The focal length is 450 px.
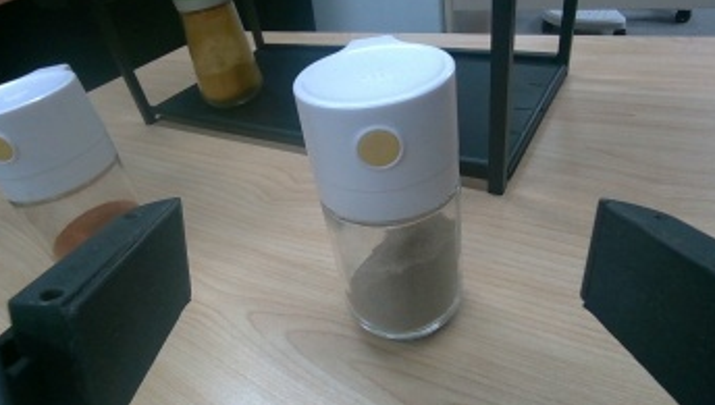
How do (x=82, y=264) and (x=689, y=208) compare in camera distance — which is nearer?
(x=82, y=264)

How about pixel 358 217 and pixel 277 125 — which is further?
pixel 277 125

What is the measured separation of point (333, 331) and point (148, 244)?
0.562ft

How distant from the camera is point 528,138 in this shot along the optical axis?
342 mm

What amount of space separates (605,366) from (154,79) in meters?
0.642

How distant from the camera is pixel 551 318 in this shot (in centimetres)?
22.0

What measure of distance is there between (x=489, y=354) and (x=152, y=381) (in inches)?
6.65

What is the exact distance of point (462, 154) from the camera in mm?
334

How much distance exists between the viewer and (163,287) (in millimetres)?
83

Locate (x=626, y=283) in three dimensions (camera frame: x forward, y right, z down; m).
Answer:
(0.087, 0.051, 0.015)

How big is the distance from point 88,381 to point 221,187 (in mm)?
318

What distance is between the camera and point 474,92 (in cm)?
41.0

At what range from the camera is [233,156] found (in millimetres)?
408

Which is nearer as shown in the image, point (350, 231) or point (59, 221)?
point (350, 231)

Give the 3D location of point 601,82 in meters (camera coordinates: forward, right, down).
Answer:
(0.406, 0.219, -0.108)

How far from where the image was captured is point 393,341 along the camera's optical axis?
0.738 feet

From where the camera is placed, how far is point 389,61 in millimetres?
169

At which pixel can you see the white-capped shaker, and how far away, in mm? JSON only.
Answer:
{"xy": [387, 190], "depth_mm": 160}
